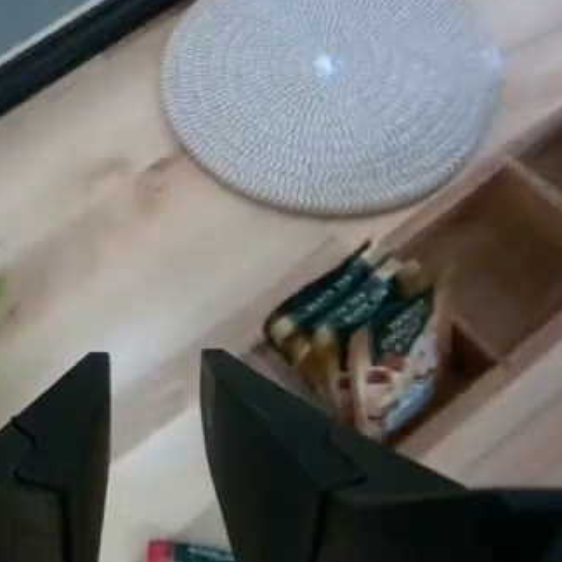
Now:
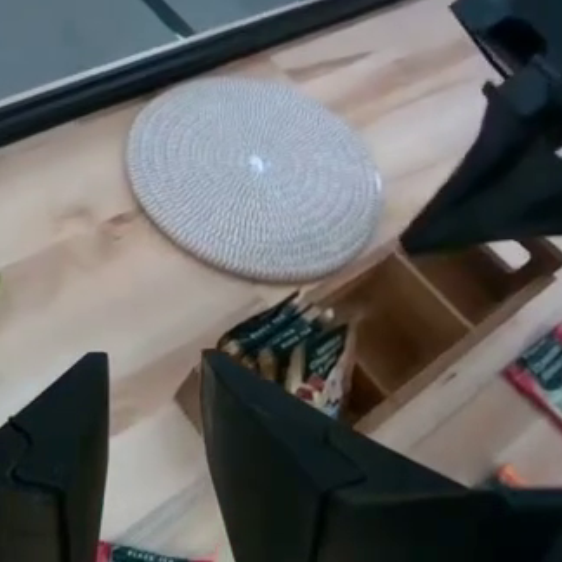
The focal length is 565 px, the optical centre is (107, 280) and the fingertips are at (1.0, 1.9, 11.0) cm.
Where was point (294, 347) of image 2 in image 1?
[359, 325]
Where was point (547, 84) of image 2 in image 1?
out of view
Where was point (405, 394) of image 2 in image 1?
[522, 359]
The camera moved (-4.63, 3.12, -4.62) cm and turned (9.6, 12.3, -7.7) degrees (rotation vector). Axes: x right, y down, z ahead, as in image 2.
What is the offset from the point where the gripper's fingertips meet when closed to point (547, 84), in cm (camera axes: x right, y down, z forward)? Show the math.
In image 1: out of view, so can't triangulate
Depth by eye ≈ 22.9 cm
Right of the camera ≈ 18.1 cm
Down from the camera ≈ -8.1 cm
From the fingertips = (right, down, depth) - fingertips = (18.1, -8.1, 22.9) - (1.0, 1.9, 11.0) = (17.1, -10.0, 11.9) cm
Would the fingertips close on that exact spot? no
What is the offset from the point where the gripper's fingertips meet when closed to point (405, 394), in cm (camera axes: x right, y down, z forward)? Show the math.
In image 1: (522, 359)
Lens distortion: small
Corrected for the turn = (522, 359) rotated by (-9.6, -12.3, 7.7) degrees = (353, 487)
Parallax in y = 487 - 394 = 93 px
Pixels from centre = 487 - 280 = 207 px
Depth = (focal length * move down - pixels from centre * move ahead) / parallax = (565 * 3.12 - 207 * (-4.62)) / 93 = (1762.8 - (-956.34)) / 93 = 2719.14 / 93 = 29.2 cm
Right of the camera = (x - centre x) * depth / focal length = (405 - 107) * 29.2 / 565 = 15.4 cm
Down from the camera = (y - centre y) * depth / focal length = (394 - 280) * 29.2 / 565 = 5.9 cm
From the fingertips = (right, down, depth) - fingertips = (15.4, 5.9, 29.2) - (1.0, 1.9, 11.0) = (14.4, 4.0, 18.2) cm
Would the fingertips close on that exact spot? no
